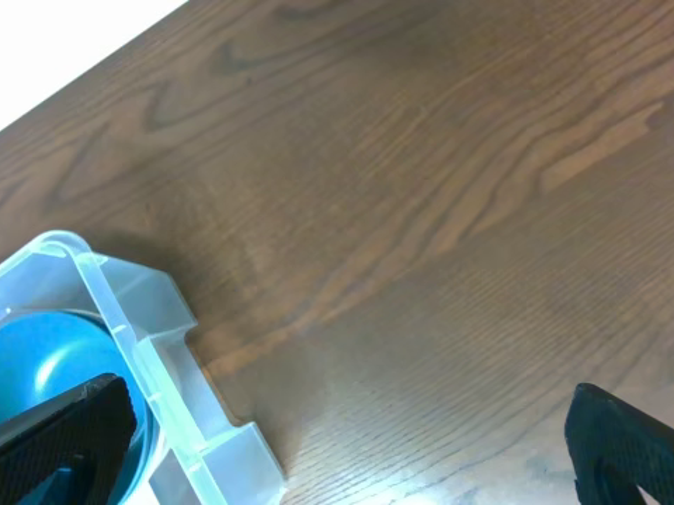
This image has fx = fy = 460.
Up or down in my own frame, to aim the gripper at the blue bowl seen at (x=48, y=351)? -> To aim directly at the blue bowl seen at (x=48, y=351), the end effector must shift, in its own frame, down.
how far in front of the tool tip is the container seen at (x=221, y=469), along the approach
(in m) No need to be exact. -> Estimated 0.15 m.
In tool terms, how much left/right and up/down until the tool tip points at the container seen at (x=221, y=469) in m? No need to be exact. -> Move 0.09 m to the left and 0.20 m down.
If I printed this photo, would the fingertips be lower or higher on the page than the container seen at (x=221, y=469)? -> The fingertips are higher in the photo.
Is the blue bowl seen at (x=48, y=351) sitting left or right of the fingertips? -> The answer is left.
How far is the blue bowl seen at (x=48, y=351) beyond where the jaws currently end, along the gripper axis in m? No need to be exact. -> About 0.24 m along the axis.
